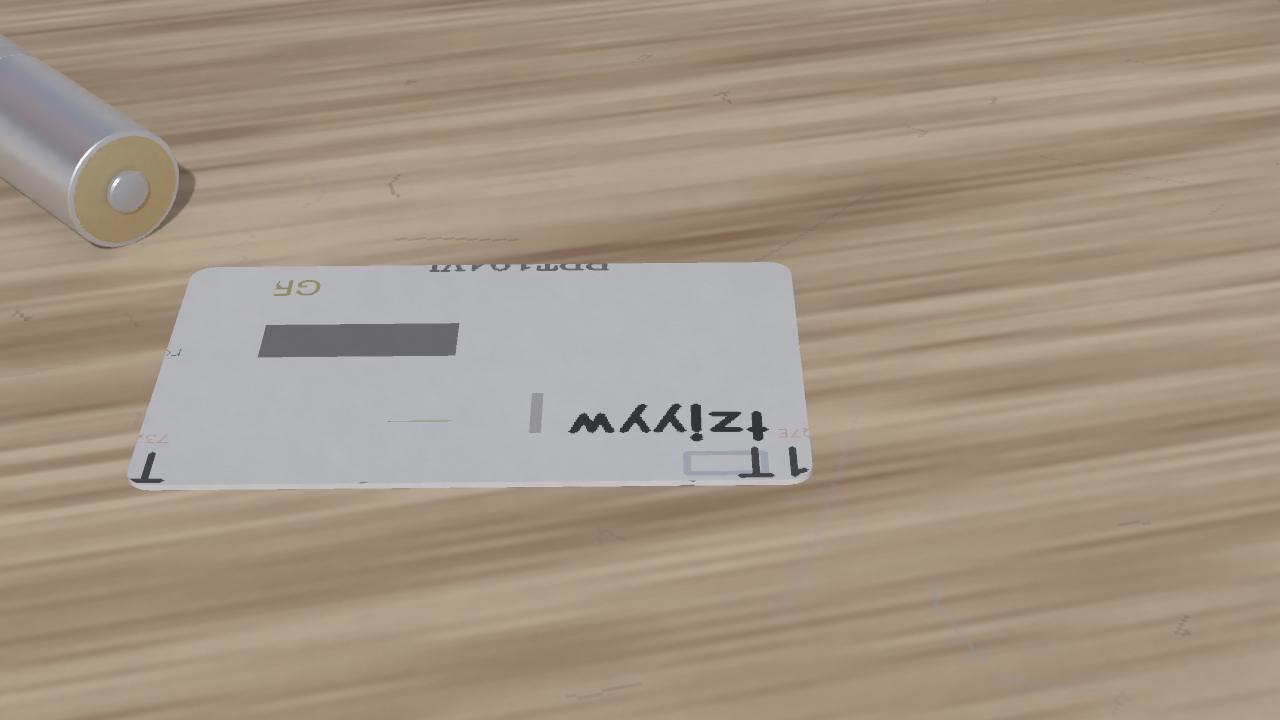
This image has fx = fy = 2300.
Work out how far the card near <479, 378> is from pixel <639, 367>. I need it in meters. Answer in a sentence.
The card near <479, 378> and pixel <639, 367> sit about 0.021 m from each other.
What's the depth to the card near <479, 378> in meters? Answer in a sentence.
The distance from the camera to the card near <479, 378> is 0.306 m.
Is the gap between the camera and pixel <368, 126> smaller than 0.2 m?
No.
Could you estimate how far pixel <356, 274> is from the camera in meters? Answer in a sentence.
The distance from the camera to pixel <356, 274> comes out to 0.330 m.
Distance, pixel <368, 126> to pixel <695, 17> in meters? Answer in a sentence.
Pixel <368, 126> and pixel <695, 17> sit about 0.068 m from each other.
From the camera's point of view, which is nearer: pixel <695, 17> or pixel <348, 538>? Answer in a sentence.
Measured from the camera, the closer of pixel <695, 17> and pixel <348, 538> is pixel <348, 538>.
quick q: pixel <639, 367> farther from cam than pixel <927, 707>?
Yes.
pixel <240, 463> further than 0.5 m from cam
No.
